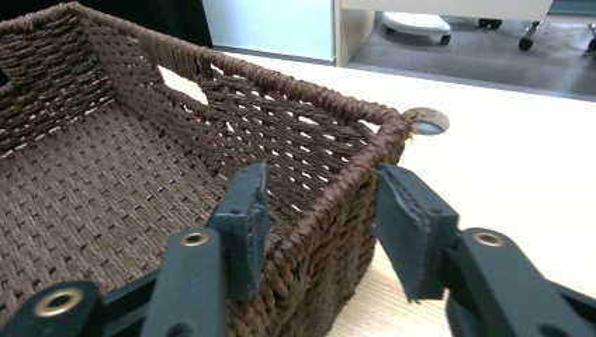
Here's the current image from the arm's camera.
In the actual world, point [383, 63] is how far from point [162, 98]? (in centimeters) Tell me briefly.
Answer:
The straight-line distance between point [383, 63] and point [162, 98] is 152.7 centimeters.
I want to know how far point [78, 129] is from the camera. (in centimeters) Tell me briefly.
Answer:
The estimated depth of point [78, 129] from the camera is 33.3 centimeters.
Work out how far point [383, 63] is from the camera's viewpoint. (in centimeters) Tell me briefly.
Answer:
Seen from the camera, point [383, 63] lies at a depth of 161.0 centimeters.
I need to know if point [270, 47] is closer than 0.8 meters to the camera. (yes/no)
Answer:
No
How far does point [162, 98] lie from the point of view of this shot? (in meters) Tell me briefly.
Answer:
In this image, the depth of point [162, 98] is roughly 0.283 meters.
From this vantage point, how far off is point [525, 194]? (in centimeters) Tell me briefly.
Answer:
Point [525, 194] has a depth from the camera of 24.0 centimeters.
